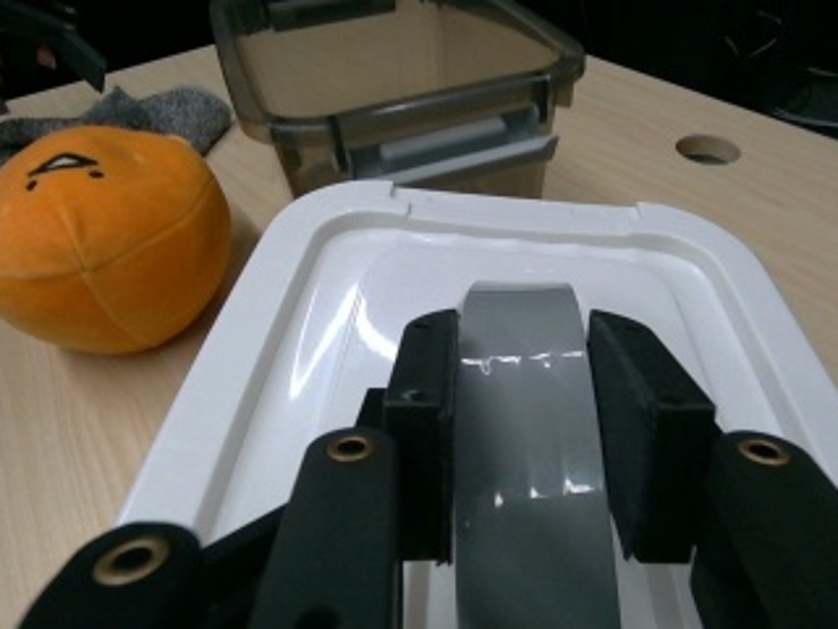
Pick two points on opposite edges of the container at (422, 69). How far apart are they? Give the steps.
True size: about 15.5 cm
Opposite edges: (231, 98), (569, 98)
Size in pixels = 569 - 231 = 338 px
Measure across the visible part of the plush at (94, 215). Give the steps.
True size: about 11.7 cm
Opposite edges: (94, 127), (94, 352)
Size in pixels = 352 - 127 = 225 px
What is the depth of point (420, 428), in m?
0.072
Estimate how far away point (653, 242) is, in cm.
19.7
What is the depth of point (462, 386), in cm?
9.0
